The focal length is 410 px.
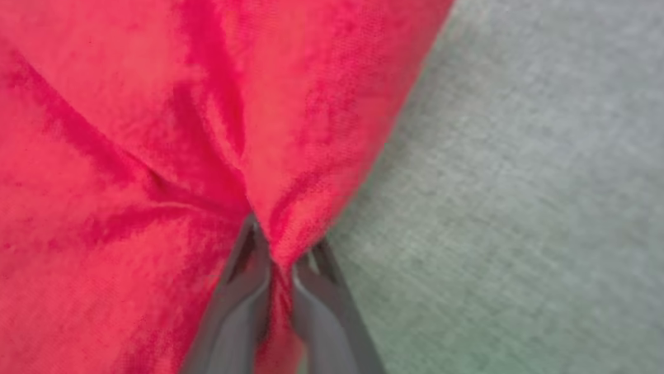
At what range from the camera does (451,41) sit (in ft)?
0.39

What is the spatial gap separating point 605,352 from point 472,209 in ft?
0.15

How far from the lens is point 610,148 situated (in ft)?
0.36

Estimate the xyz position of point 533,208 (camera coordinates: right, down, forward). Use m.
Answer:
(0.050, 0.005, 0.108)

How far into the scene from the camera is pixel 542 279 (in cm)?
10.5

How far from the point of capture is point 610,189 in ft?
0.35

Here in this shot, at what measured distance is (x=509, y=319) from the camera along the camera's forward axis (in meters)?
0.10

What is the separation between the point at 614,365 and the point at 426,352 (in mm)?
43

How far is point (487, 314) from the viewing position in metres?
0.10

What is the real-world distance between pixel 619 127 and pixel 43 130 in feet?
0.55

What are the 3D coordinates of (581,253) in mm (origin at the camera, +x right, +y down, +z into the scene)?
(60, 16, 105)

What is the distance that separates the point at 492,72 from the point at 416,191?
0.125 feet

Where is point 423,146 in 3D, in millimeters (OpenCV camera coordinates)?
(24, -11, 113)

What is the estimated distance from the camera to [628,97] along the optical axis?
111mm

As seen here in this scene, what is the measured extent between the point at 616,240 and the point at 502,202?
0.03m

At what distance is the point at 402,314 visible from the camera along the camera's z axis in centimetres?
10.7

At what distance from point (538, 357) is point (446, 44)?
0.276 feet

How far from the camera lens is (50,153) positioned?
11.9cm
